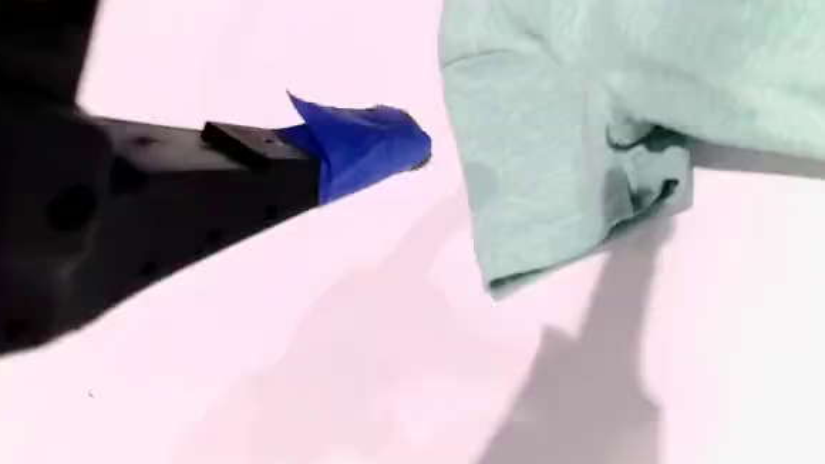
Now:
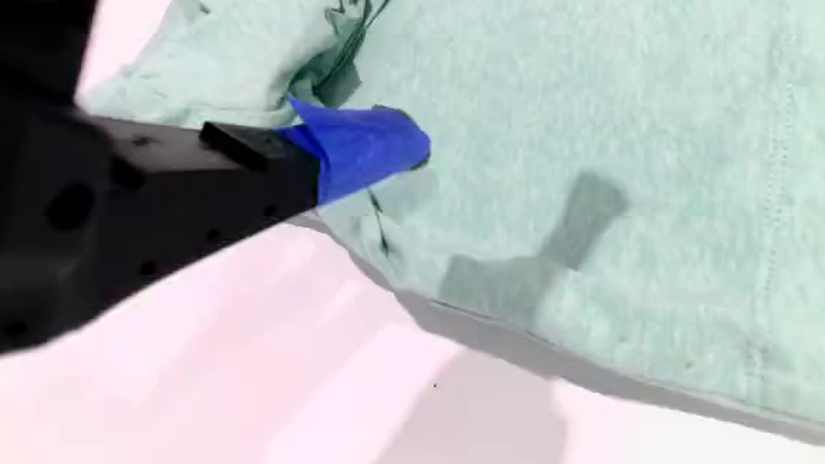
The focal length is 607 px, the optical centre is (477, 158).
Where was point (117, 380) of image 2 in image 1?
[491, 322]
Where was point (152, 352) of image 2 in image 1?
[528, 295]
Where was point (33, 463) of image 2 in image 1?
[411, 401]
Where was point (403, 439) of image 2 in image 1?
out of view
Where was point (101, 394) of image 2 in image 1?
[475, 336]
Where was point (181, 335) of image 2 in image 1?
[562, 279]
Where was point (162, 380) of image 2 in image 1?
[552, 330]
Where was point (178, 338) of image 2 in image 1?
[560, 282]
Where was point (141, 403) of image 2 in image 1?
[531, 353]
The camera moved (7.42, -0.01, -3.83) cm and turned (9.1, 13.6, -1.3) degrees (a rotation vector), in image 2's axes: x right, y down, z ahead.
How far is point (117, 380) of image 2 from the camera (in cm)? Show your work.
Same point in image 1: (491, 322)
Lens distortion: too large to triangulate
Depth ≈ 19.3 cm
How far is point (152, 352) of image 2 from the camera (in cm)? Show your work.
Same point in image 1: (528, 295)
Lens distortion: too large to triangulate
Depth ≈ 19.2 cm
